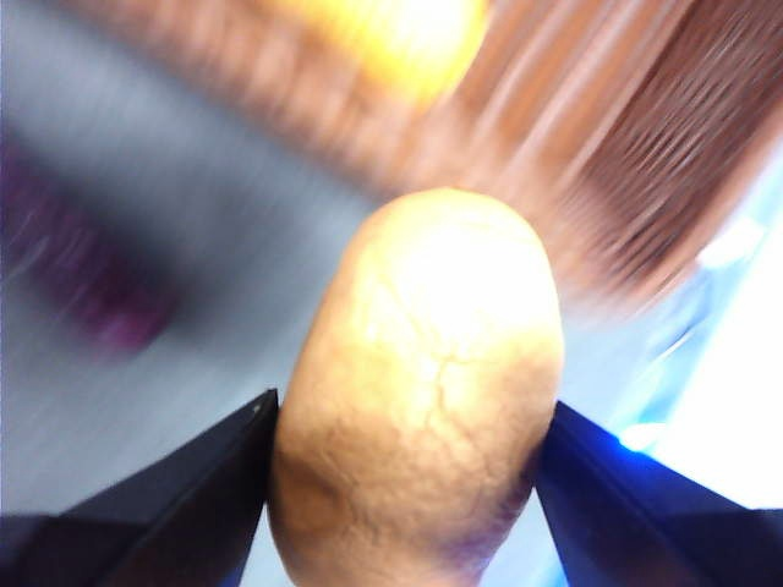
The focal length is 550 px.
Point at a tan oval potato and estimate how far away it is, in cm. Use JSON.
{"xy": [420, 402], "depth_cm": 10.9}
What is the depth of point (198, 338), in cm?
26.5
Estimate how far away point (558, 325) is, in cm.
12.3
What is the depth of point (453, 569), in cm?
11.8
